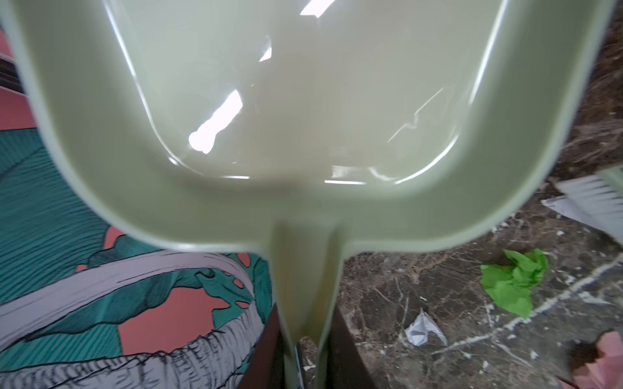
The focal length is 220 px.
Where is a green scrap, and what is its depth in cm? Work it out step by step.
Location: (507, 282)
Opposite edges: (499, 306), (520, 253)
Apparent span = sqrt((520 - 499)**2 + (306 - 253)**2) = 57 px
Real span ~ 7.2 cm
Depth = focal length * real span / apparent span = 220 * 7.2 / 57 = 27.8 cm
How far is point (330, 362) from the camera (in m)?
0.067
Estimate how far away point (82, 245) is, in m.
0.344
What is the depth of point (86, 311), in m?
0.313
